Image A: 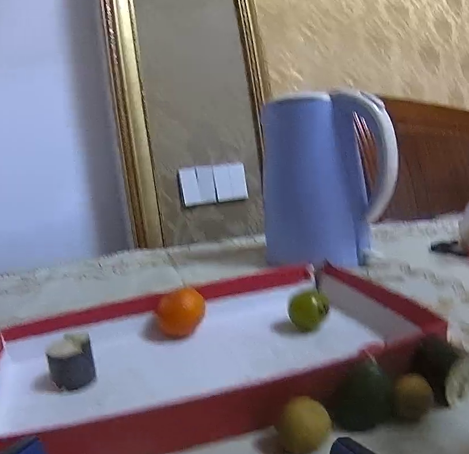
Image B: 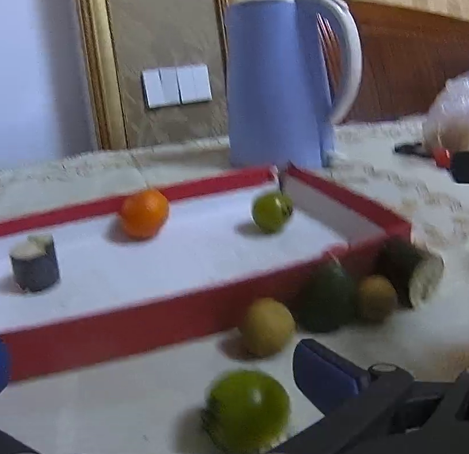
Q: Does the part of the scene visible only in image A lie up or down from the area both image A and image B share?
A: Up.
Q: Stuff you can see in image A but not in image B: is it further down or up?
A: Up.
